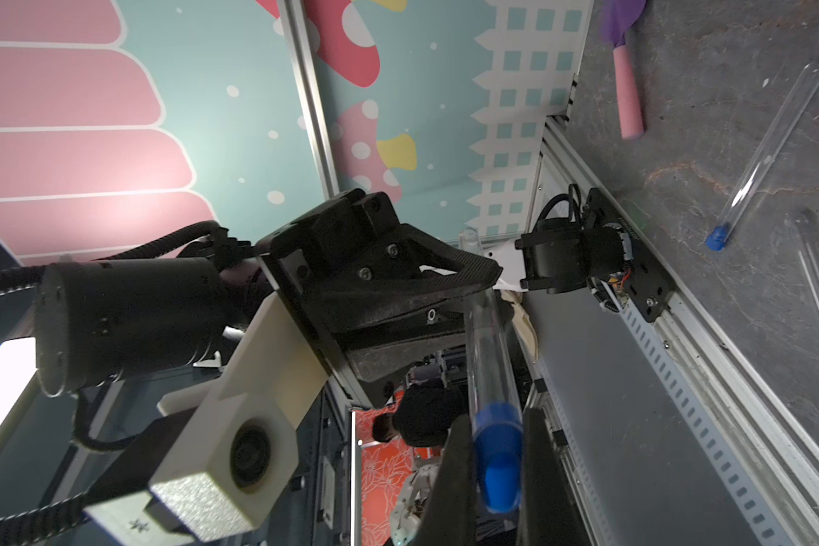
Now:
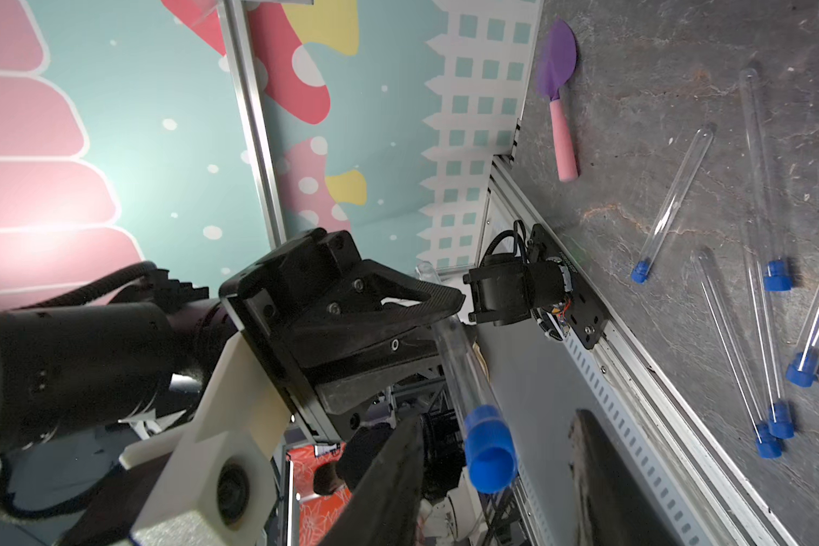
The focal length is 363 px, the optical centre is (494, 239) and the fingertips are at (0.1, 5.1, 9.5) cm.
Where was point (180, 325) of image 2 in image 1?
[234, 280]
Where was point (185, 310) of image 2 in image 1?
[240, 266]
